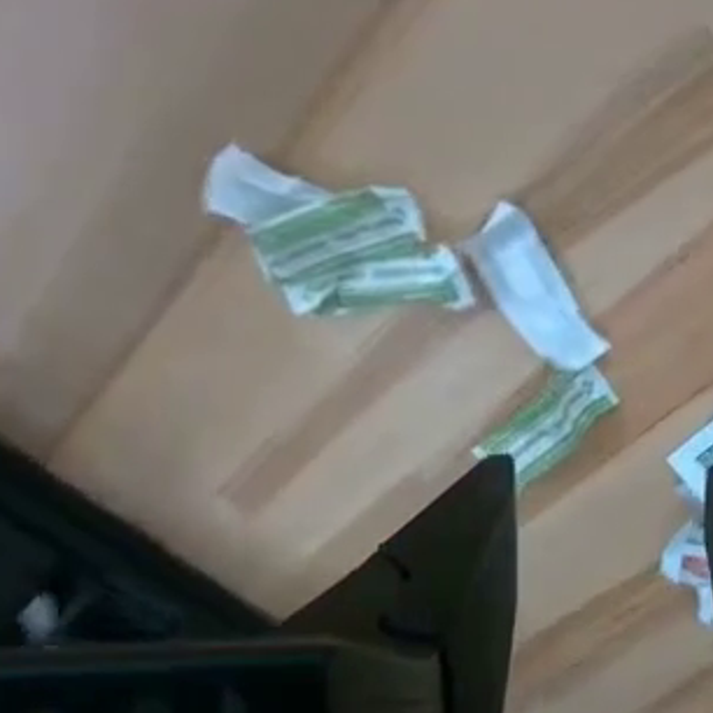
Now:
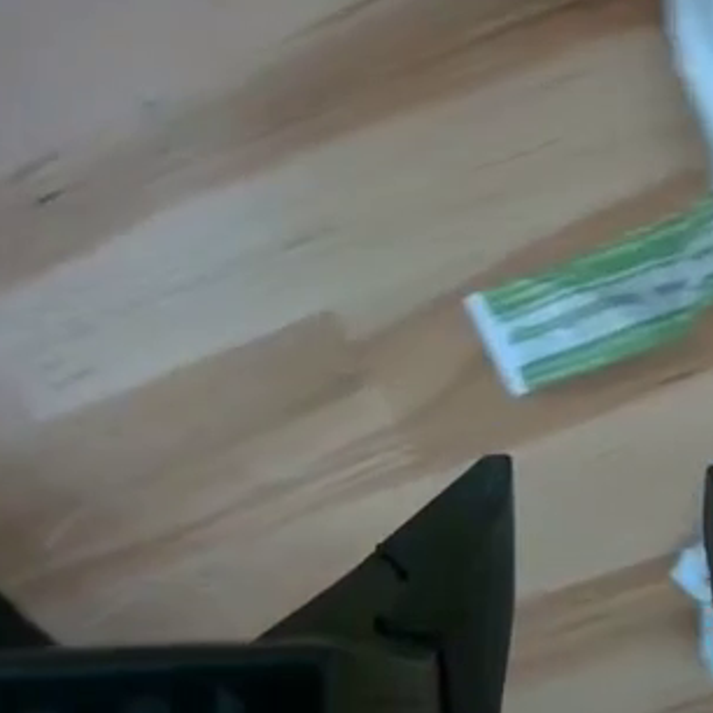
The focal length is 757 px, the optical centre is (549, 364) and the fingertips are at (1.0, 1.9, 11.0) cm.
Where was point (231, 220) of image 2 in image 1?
[356, 439]
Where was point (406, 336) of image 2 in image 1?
[452, 474]
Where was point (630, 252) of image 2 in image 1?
[537, 409]
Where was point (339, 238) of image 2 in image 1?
[402, 437]
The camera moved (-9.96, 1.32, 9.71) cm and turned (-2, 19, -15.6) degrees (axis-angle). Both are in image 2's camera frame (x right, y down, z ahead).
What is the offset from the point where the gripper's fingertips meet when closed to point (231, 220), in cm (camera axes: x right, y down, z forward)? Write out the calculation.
In image 1: (356, 439)
Lens distortion: small
Corrected for the turn = (356, 439) rotated by (2, -19, 15.6) degrees = (43, 321)
Disparity in x = 43 − 231 = -188 px
Pixels from centre = 43 − 549 = -506 px
Depth = (focal length × move right − pixels from centre × move ahead) / disparity = (757 × (-9.96) − (-506) × 9.71) / (-188) = (-7539.72 − (-4913.26)) / (-188) = -2626.46 / (-188) = 14.0 cm
Right of the camera = (x − centre x) × depth / focal length = (231 − 549) × 14.0 / 757 = -5.9 cm
Down from the camera = (y − centre y) × depth / focal length = (220 − 364) × 14.0 / 757 = -2.7 cm
Offset = (right, down, depth) − fingertips = (-5.9, -2.7, 14.0) − (1.0, 1.9, 11.0) = (-6.9, -4.6, 3.0) cm
Between the fingers? no
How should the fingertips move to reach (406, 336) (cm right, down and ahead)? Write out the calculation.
In image 1: (452, 474)
Lens distortion: small
Corrected for the turn = (452, 474) rotated by (2, -19, 15.6) degrees = (152, 388)
Disparity in x = 152 − 406 = -254 px
Pixels from centre = 152 − 549 = -397 px
Depth = (focal length × move right − pixels from centre × move ahead) / disparity = (757 × (-9.96) − (-397) × 9.71) / (-254) = (-7539.72 − (-3854.87)) / (-254) = -3684.85 / (-254) = 14.5 cm
Right of the camera = (x − centre x) × depth / focal length = (406 − 549) × 14.5 / 757 = -2.7 cm
Down from the camera = (y − centre y) × depth / focal length = (336 − 364) × 14.5 / 757 = -0.5 cm
Offset = (right, down, depth) − fingertips = (-2.7, -0.5, 14.5) − (1.0, 1.9, 11.0) = (-3.7, -2.4, 3.5) cm
Between the fingers? no
